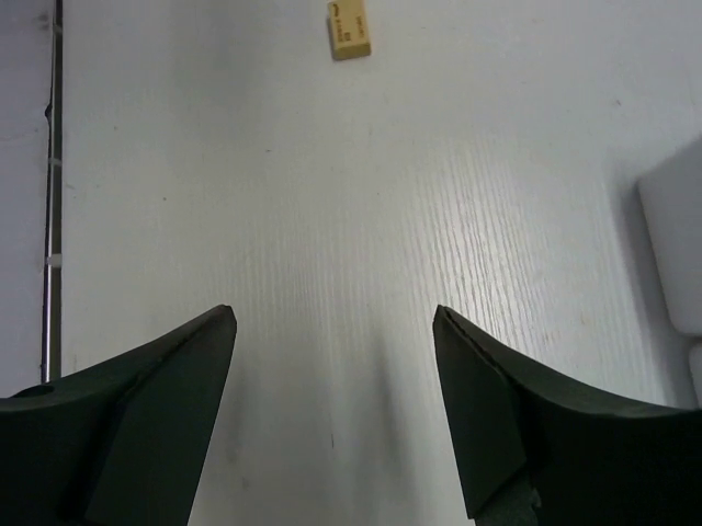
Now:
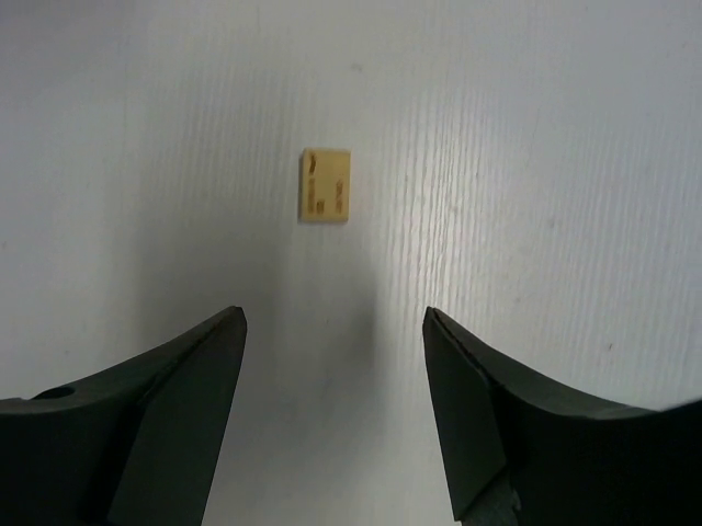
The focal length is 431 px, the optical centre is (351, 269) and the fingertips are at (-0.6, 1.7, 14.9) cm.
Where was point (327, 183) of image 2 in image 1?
[349, 20]
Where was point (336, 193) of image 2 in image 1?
[357, 25]
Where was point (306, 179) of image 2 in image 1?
[333, 20]
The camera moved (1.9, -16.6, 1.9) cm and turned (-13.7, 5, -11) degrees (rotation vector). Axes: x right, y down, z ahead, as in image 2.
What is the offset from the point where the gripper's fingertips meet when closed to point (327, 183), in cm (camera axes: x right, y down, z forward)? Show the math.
Match in image 1: (349, 20)
Lens distortion: small
Without the rotation = (349, 20) rotated by (13.7, -5, 11) degrees = (375, -141)
Disparity in y = -141 − 183 = -324 px
Pixels from centre = -141 − 269 = -410 px
Depth = (focal length × move down − pixels from centre × move ahead) ÷ disparity = (431 × (-16.6) − (-410) × 1.9) ÷ (-324) = (-7154.6 − (-779)) ÷ (-324) = -6375.6 ÷ (-324) = 19.7 cm
Right of the camera = (x − centre x) × depth ÷ focal length = (327 − 351) × 19.7 ÷ 431 = -1.1 cm
Down from the camera = (y − centre y) × depth ÷ focal length = (183 − 269) × 19.7 ÷ 431 = -3.9 cm
Offset = (right, down, depth) − fingertips = (-1.1, -3.9, 19.7) − (-0.6, 1.7, 14.9) = (-0.5, -5.6, 4.8) cm
Between the fingers? no
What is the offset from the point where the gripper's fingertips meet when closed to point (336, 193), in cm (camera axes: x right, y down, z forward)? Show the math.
Match in image 1: (357, 25)
Lens distortion: small
Without the rotation = (357, 25) rotated by (13.7, -5, 11) degrees = (383, -131)
Disparity in y = -131 − 193 = -324 px
Pixels from centre = -131 − 269 = -400 px
Depth = (focal length × move down − pixels from centre × move ahead) ÷ disparity = (431 × (-16.6) − (-400) × 1.9) ÷ (-324) = (-7154.6 − (-760)) ÷ (-324) = -6394.6 ÷ (-324) = 19.7 cm
Right of the camera = (x − centre x) × depth ÷ focal length = (336 − 351) × 19.7 ÷ 431 = -0.7 cm
Down from the camera = (y − centre y) × depth ÷ focal length = (193 − 269) × 19.7 ÷ 431 = -3.5 cm
Offset = (right, down, depth) − fingertips = (-0.7, -3.5, 19.7) − (-0.6, 1.7, 14.9) = (-0.1, -5.2, 4.8) cm
Between the fingers? no
